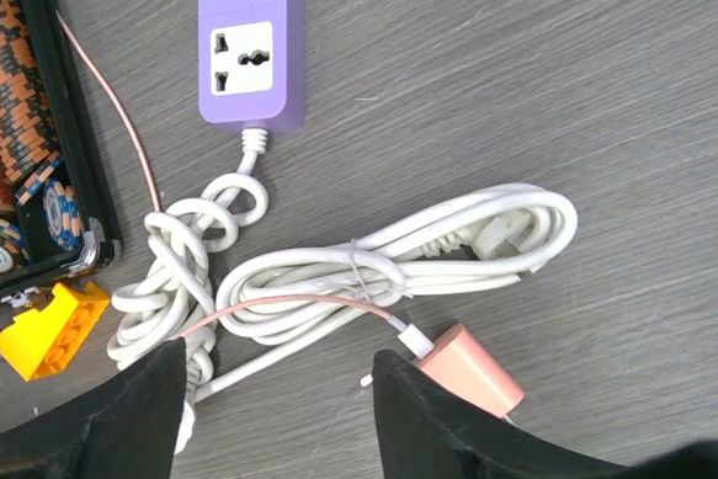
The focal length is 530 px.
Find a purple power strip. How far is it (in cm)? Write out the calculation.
Position in the image: (251, 31)
Endpoints: (198, 66), (303, 66)
Apparent size = 303 - 198 = 105 px
Actual size ~ 5.4 cm
Distance = focal length * actual size / apparent size = 530 * 5.4 / 105 = 27.3 cm
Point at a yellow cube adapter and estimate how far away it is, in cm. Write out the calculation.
Position in the image: (37, 344)
Endpoints: (10, 365), (104, 292)
Apparent size = sqrt((104 - 10)**2 + (365 - 292)**2) = 119 px
Actual size ~ 7.1 cm
Distance = focal length * actual size / apparent size = 530 * 7.1 / 119 = 31.6 cm
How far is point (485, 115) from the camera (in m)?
0.26
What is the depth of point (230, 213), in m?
0.31
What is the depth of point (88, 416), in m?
0.09
